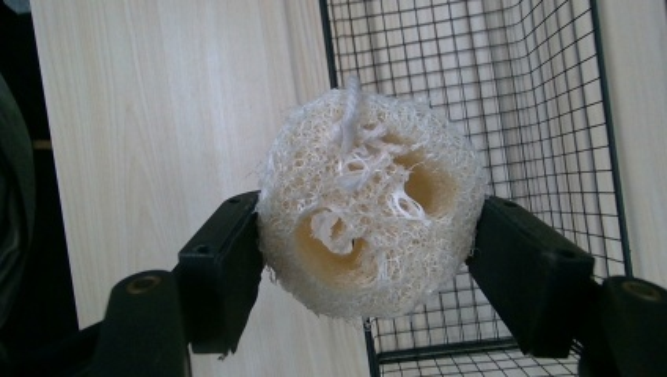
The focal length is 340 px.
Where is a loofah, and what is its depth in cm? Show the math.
Location: (373, 181)
Opposite edges: (335, 316), (399, 100)
Size in the image = sqrt((399 - 335)**2 + (316 - 100)**2) = 225 px
Actual size ~ 5.2 cm
Distance = focal length * actual size / size in the image = 340 * 5.2 / 225 = 7.9 cm
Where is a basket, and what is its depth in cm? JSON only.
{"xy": [496, 58], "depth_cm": 26.0}
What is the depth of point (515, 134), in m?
0.258
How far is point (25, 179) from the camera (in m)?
0.375
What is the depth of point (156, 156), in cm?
27.8
